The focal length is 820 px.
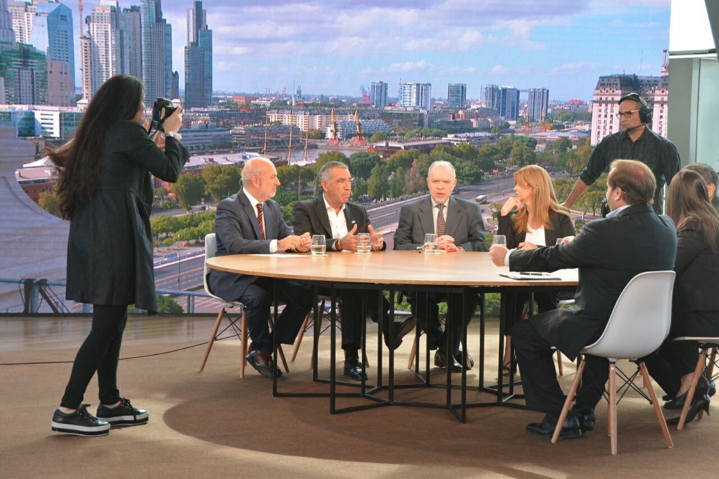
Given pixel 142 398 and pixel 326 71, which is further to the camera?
pixel 326 71

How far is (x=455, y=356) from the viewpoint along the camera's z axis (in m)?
5.32

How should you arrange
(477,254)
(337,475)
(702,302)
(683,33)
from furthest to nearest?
(683,33)
(477,254)
(702,302)
(337,475)

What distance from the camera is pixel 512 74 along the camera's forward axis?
26.5 ft

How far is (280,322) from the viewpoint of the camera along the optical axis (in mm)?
5035

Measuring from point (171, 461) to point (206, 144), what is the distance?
521 cm

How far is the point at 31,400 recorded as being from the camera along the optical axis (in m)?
4.41

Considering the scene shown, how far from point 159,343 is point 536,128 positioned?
432 centimetres

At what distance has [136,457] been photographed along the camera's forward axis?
11.4ft

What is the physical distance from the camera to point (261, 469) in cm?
338

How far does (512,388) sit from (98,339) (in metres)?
2.28

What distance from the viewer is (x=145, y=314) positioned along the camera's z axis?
7.59 m

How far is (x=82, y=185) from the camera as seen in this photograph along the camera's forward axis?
11.8 ft

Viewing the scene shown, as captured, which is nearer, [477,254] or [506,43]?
[477,254]

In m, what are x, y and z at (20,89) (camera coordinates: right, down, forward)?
(-3.21, -1.42, 7.77)

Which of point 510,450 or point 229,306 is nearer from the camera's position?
point 510,450

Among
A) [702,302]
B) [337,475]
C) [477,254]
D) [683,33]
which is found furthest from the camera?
[683,33]

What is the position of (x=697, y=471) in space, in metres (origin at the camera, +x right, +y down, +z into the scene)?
(1.40, 0.96, 3.39)

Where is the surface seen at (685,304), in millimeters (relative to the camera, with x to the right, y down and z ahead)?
(1574, 315, 3973)

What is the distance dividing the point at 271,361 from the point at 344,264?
108cm

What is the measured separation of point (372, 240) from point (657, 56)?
13.4 feet

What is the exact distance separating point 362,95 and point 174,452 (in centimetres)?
531

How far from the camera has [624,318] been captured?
11.4ft
